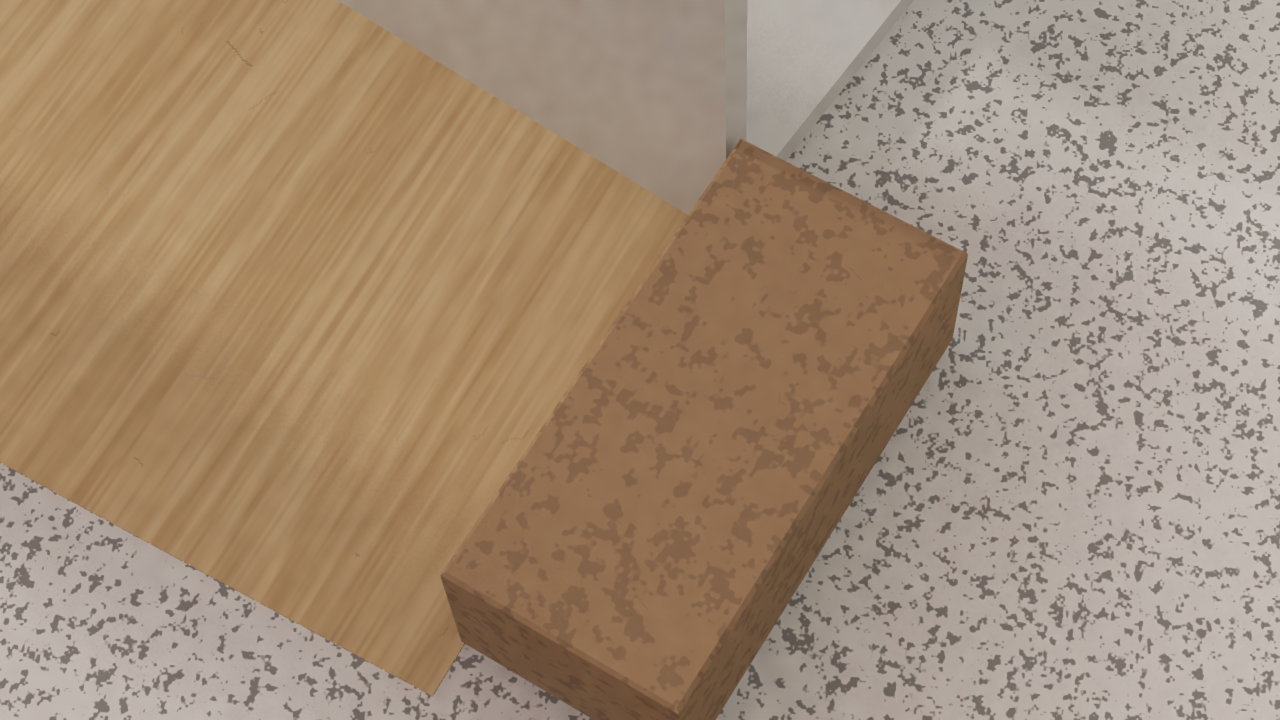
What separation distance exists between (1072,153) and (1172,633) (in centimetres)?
10.3

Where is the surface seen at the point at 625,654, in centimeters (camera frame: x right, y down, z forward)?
(-0.2, 4.9, 39.6)

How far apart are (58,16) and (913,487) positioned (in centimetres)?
20.7

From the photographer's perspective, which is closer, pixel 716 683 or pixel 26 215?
pixel 716 683

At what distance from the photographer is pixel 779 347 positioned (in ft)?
1.378

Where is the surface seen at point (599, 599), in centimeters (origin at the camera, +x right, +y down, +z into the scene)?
(-0.7, 4.1, 40.1)

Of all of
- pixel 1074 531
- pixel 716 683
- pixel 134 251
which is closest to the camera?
pixel 716 683

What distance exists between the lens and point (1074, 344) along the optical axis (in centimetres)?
45.9

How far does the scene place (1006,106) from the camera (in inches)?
19.02

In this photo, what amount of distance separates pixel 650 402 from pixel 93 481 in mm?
114

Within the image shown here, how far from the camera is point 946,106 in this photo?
484 mm

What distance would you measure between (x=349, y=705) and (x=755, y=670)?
0.245 feet

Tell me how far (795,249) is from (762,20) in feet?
0.249

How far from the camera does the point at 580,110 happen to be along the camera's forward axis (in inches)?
18.39

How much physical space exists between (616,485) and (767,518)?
0.027 meters

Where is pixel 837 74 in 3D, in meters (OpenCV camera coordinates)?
(0.040, -0.058, 0.479)

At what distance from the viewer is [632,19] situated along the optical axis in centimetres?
42.3

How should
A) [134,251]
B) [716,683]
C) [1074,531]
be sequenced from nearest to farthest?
1. [716,683]
2. [1074,531]
3. [134,251]

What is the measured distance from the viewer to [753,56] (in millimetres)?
482

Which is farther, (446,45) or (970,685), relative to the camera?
(446,45)

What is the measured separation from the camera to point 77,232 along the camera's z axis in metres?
0.478

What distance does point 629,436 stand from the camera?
414 mm
